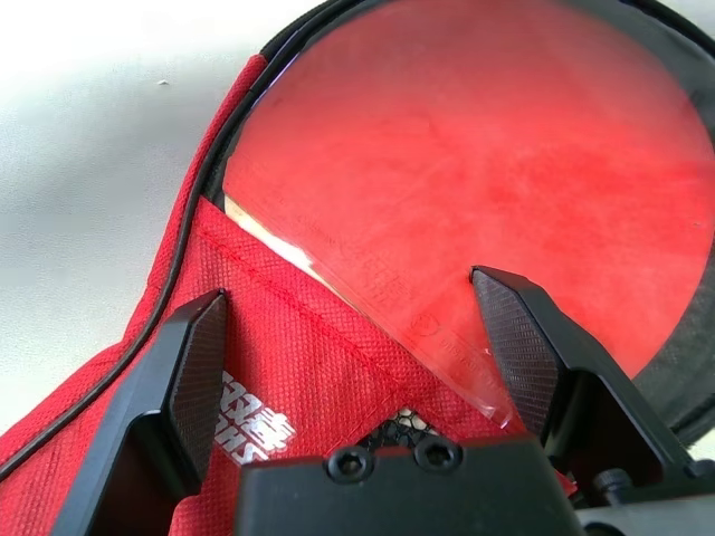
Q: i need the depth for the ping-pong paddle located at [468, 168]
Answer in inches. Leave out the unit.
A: 6.1
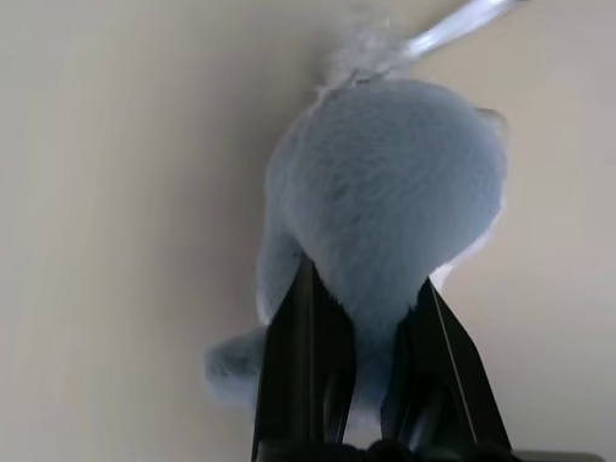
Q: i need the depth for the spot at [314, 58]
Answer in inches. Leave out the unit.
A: 5.8
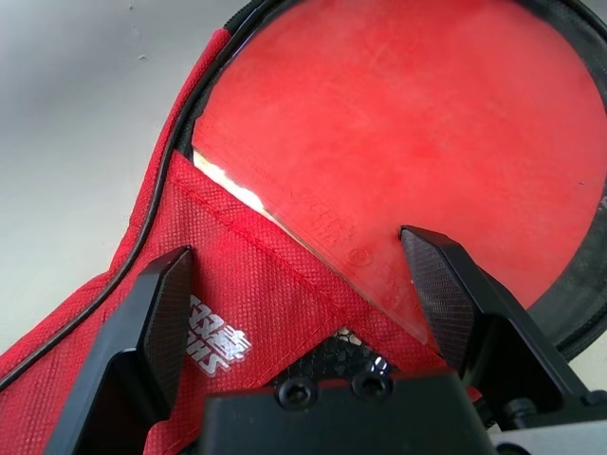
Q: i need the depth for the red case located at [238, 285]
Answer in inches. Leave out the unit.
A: 5.7
